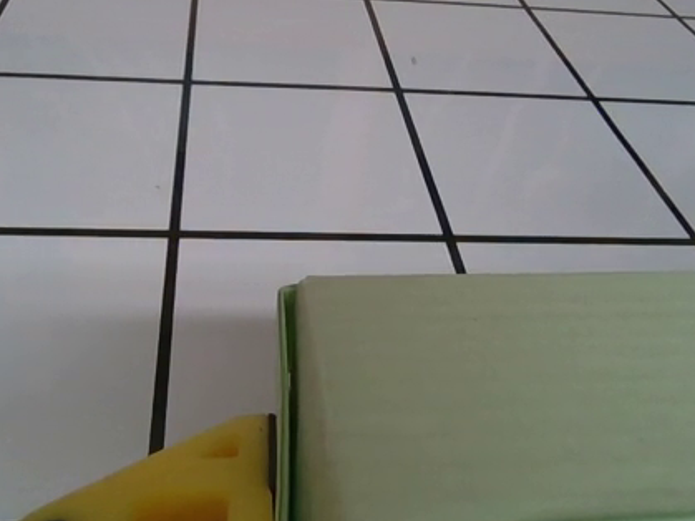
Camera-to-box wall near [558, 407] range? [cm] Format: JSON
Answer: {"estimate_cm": 7.2}
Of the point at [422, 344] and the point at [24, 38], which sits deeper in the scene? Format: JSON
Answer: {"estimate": "point at [24, 38]"}
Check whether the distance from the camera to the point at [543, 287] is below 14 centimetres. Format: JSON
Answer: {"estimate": true}
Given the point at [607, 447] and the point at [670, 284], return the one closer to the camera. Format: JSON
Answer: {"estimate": "point at [607, 447]"}
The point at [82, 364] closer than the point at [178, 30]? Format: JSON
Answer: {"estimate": true}
